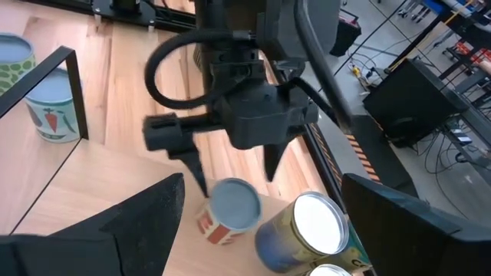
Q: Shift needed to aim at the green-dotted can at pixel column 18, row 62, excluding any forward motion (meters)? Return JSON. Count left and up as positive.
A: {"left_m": 0.325, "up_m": 0.036}
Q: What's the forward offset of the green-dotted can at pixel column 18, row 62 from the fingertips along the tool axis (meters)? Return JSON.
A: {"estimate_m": 0.262}
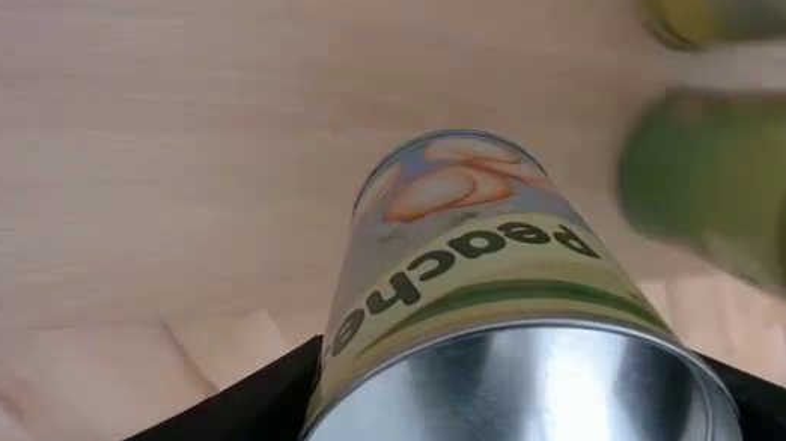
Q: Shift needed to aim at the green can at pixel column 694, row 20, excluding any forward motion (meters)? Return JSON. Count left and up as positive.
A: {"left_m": -0.079, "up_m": 0.079}
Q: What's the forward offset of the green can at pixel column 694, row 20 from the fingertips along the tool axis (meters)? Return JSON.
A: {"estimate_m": 0.098}
